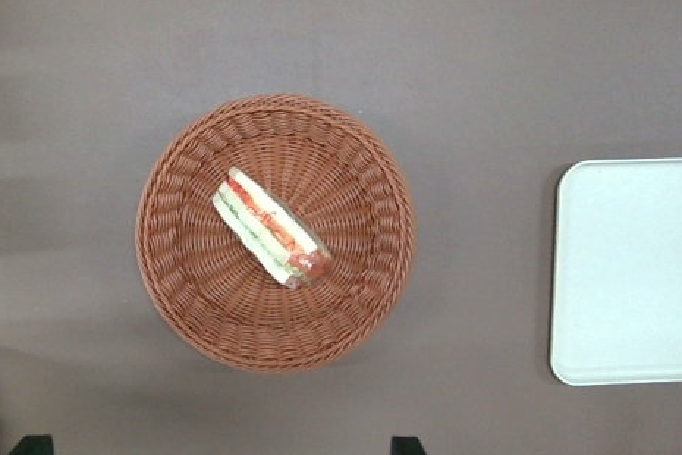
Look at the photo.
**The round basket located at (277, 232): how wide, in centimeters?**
27 cm

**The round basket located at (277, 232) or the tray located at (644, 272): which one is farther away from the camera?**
the tray

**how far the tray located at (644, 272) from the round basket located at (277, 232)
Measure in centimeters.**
42 cm

